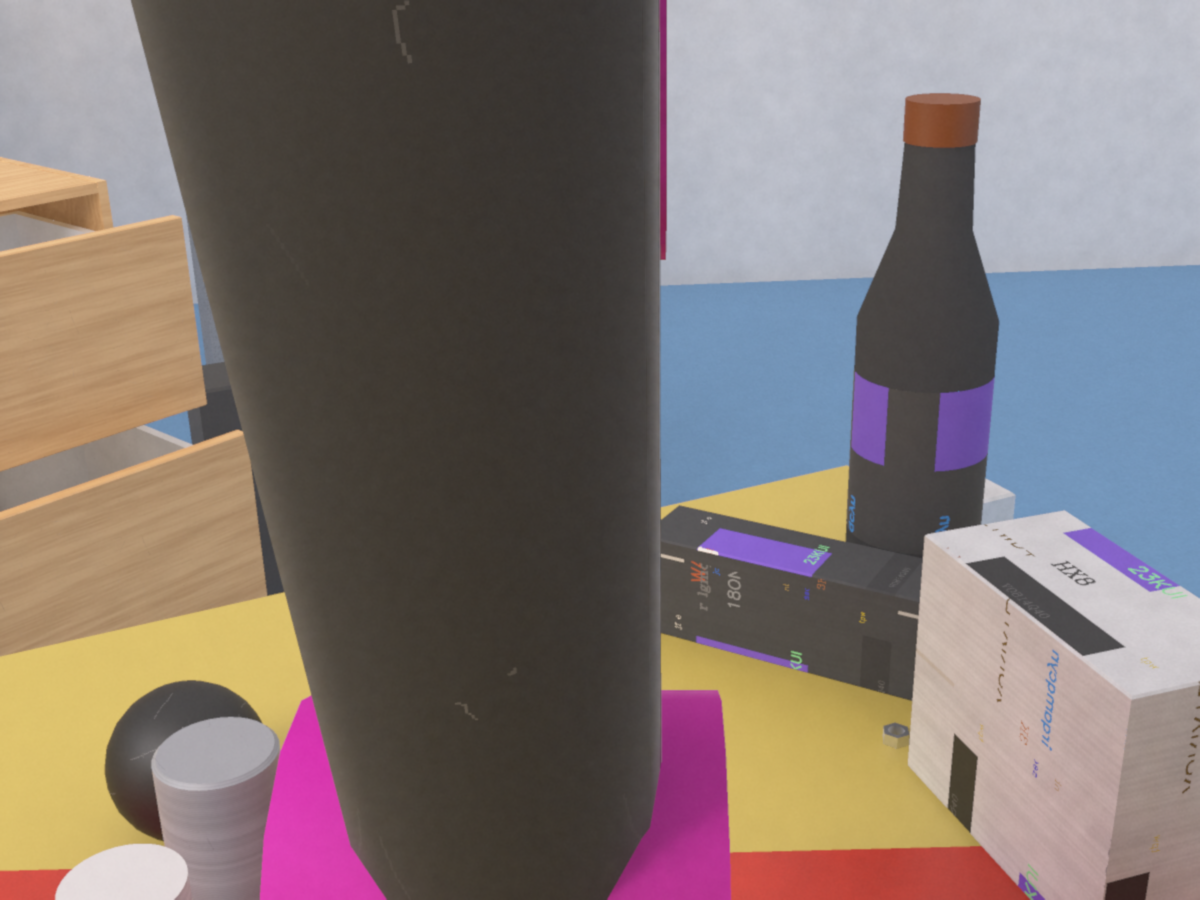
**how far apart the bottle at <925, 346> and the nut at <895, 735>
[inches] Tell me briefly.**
Just about 6.2 inches.

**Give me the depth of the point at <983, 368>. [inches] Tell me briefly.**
23.3 inches, roughly.

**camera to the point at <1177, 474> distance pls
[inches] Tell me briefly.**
Close to 104.9 inches.

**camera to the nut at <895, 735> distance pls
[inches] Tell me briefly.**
Approximately 21.7 inches.

